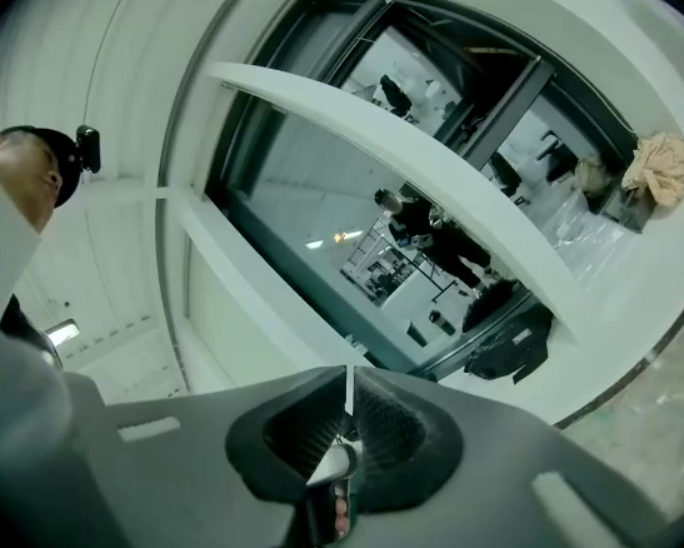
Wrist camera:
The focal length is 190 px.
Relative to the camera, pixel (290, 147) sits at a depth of 190 cm.
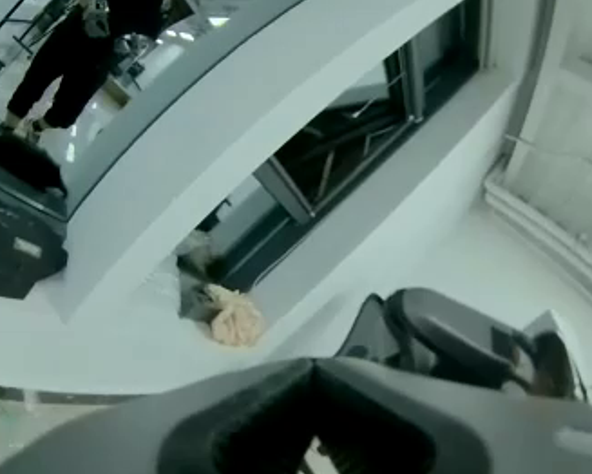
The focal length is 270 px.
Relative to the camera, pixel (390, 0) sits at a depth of 50 cm.
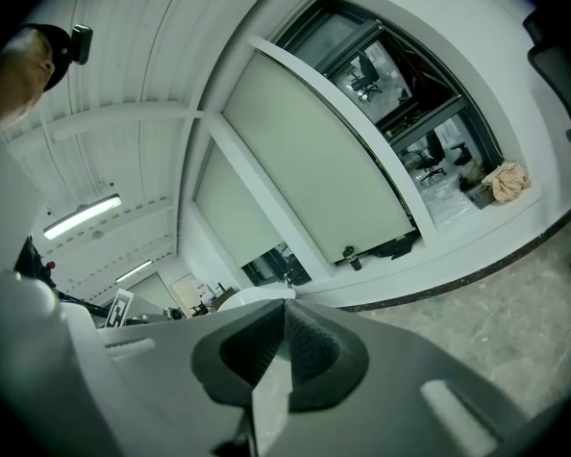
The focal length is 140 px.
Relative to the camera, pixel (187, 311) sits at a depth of 384 cm.
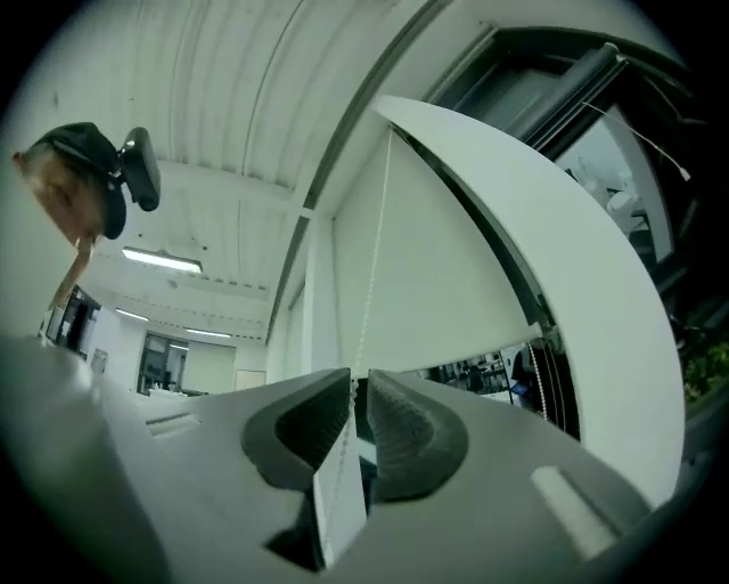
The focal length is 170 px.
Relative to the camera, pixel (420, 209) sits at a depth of 44 cm.
